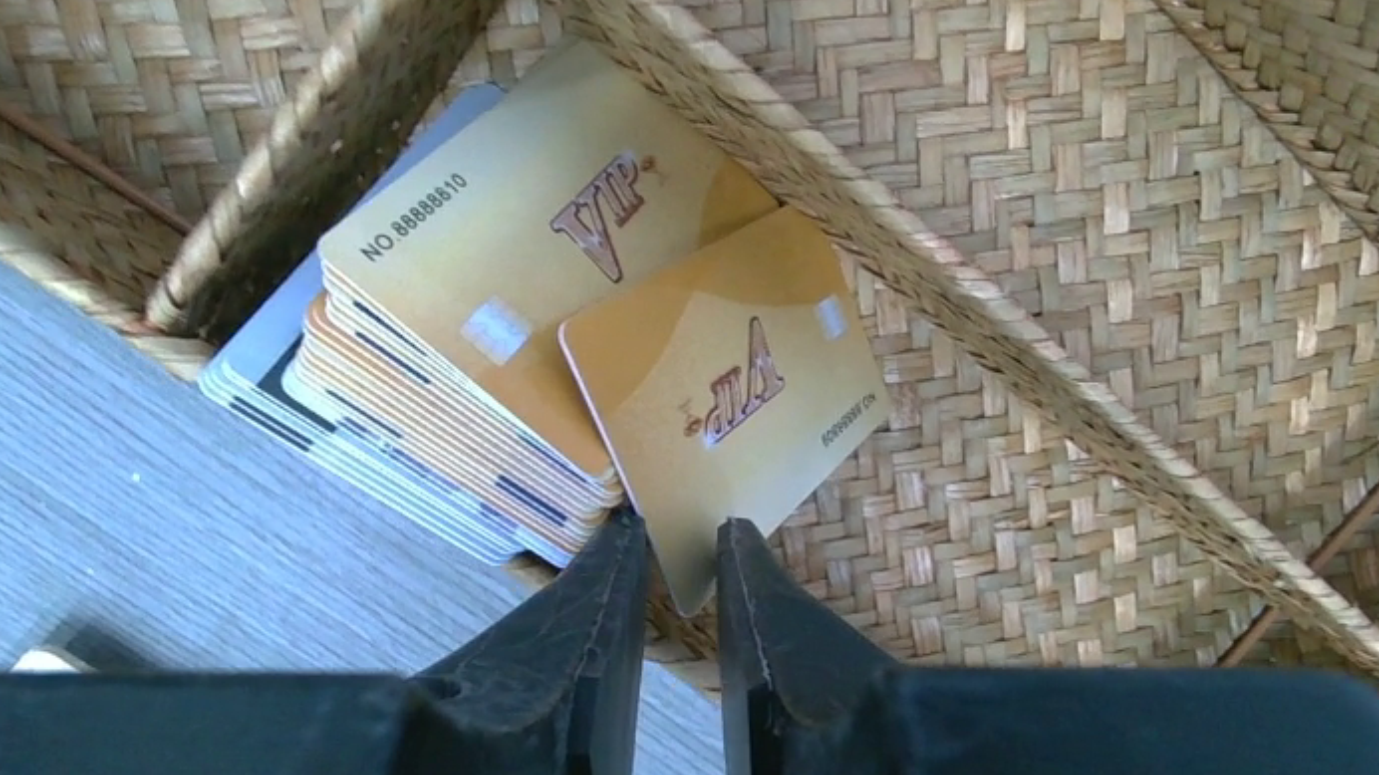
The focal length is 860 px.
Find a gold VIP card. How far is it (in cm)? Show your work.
Position in the image: (718, 357)
Opposite edges: (682, 261), (792, 511)
Apparent size = sqrt((792 - 682)^2 + (511 - 261)^2) = 273 px
Physical size ≈ 5.0 cm
Depth = focal length * physical size / apparent size = 860 * 5.0 / 273 = 15.8 cm
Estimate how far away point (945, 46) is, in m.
0.19
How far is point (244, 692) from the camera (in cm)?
3.4
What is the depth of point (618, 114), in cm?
15.3
